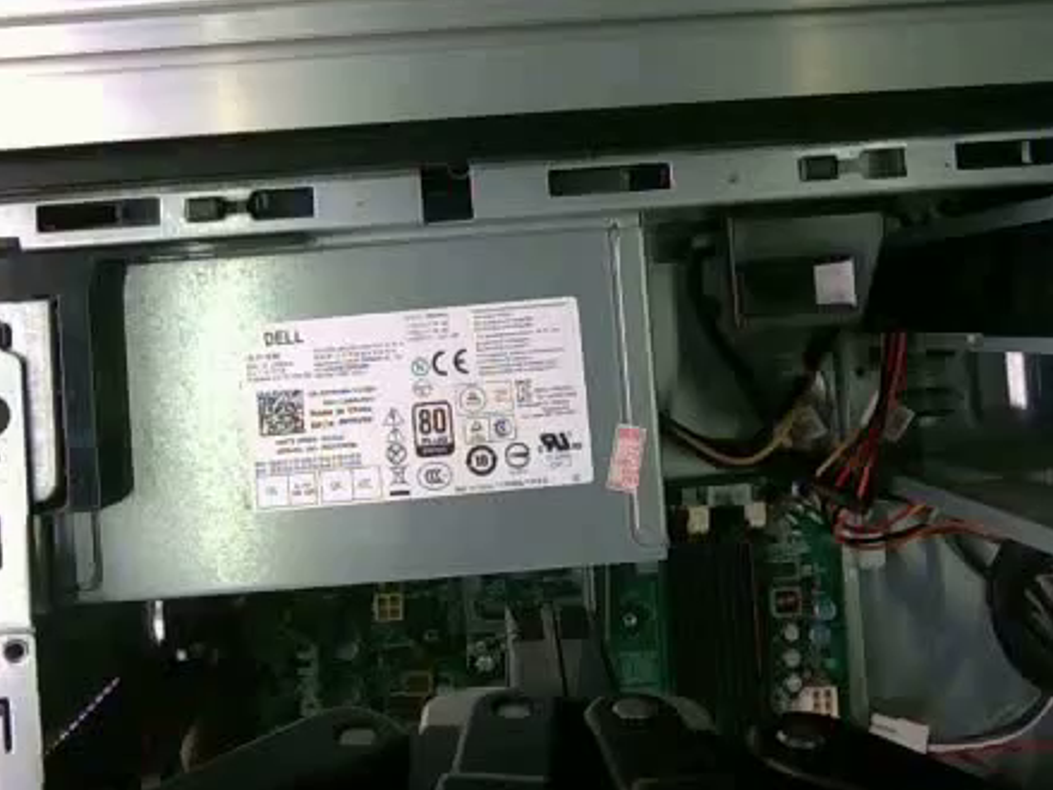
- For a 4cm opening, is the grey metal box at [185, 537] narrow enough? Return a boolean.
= False
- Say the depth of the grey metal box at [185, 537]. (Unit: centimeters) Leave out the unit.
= 21.3
